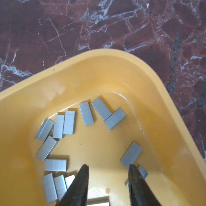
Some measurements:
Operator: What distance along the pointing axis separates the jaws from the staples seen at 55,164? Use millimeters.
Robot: Approx. 32 mm
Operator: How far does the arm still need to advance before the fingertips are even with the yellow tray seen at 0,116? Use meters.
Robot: Approx. 0.026 m
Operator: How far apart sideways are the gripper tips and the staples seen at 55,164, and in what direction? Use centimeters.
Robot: 6.0 cm to the left
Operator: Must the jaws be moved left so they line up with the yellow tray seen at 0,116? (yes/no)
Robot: Yes
